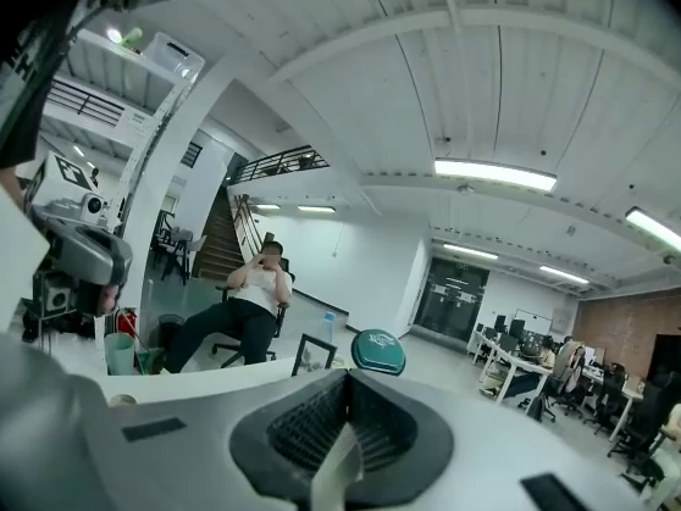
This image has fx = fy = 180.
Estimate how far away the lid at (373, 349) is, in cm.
28.4
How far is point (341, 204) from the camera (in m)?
4.485
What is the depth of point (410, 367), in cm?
284.0
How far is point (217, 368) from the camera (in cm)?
135.2
